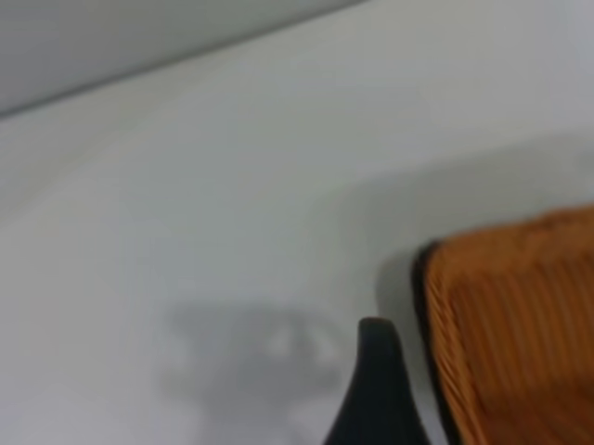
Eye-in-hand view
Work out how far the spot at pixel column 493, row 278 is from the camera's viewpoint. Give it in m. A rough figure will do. Depth: 0.55m.
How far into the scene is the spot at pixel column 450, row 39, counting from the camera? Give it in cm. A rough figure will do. Around 64cm.
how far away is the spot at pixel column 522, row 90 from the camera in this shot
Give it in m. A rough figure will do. That's 0.63m.
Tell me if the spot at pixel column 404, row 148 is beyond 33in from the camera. no
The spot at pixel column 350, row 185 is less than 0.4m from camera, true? no
